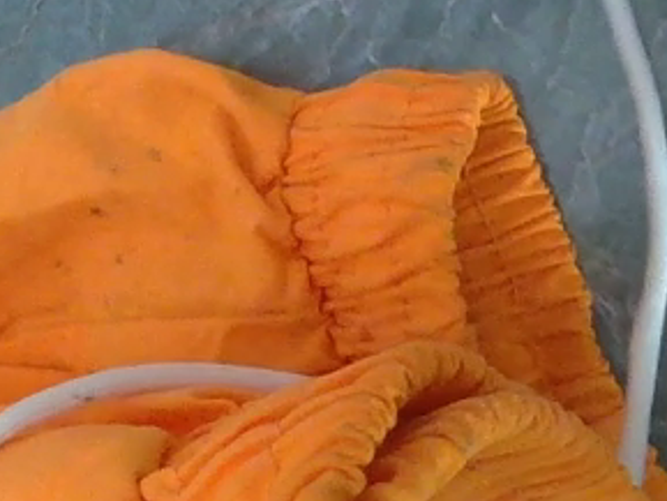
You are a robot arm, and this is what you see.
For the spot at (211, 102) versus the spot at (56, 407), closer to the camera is the spot at (56, 407).
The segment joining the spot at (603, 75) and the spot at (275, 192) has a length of seven centimetres.
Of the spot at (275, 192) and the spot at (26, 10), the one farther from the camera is the spot at (26, 10).
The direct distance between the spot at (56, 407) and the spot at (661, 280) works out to twelve centimetres.
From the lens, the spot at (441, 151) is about eighteen centimetres away.
